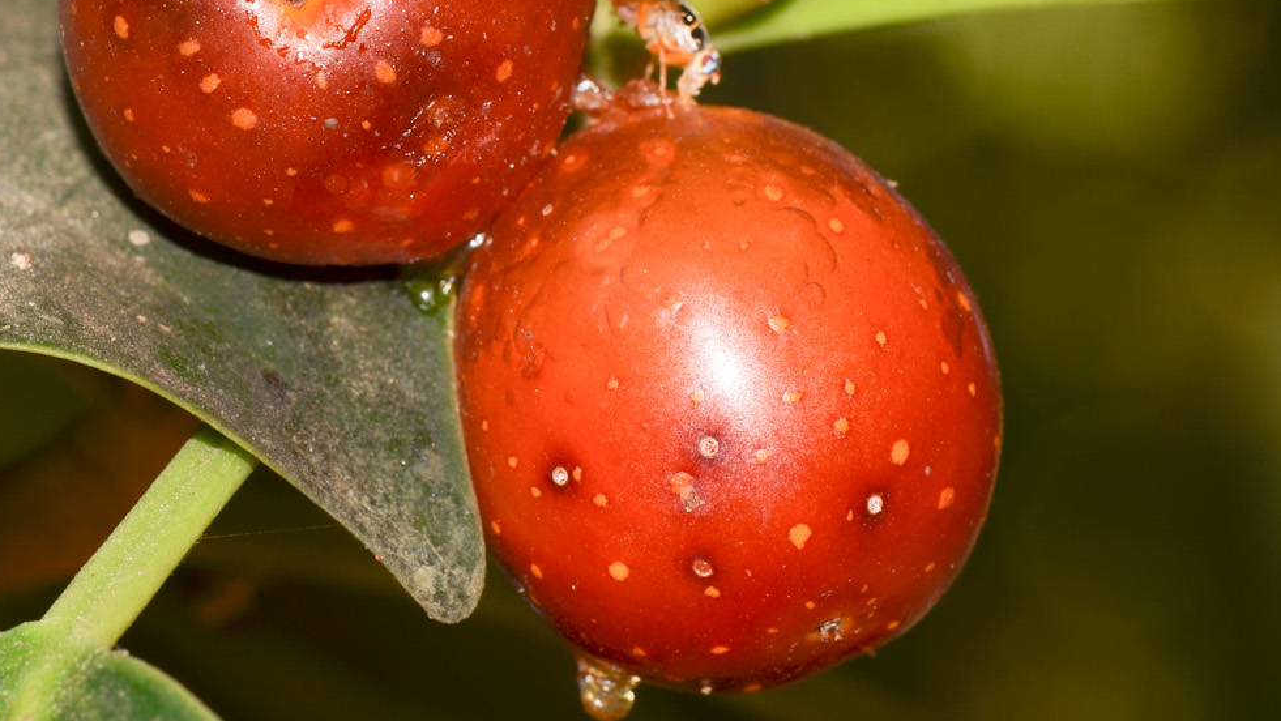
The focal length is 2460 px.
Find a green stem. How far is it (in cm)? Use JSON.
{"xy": [150, 541], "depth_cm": 6.8}
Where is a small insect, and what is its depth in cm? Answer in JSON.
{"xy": [664, 24], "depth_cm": 7.4}
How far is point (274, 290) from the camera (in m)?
0.073
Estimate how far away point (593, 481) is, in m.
0.067
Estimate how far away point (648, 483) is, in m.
0.066
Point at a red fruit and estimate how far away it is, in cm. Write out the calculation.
Pixel: (721, 399)
Endpoints: (622, 107), (814, 666)
Size in the image = √((814 − 622)² + (666 − 107)²) = 591 px
Real size ≈ 1.6 cm
Distance from the camera = focal length × real size ÷ size in the image = 2460 × 1.6 ÷ 591 = 6.7 cm
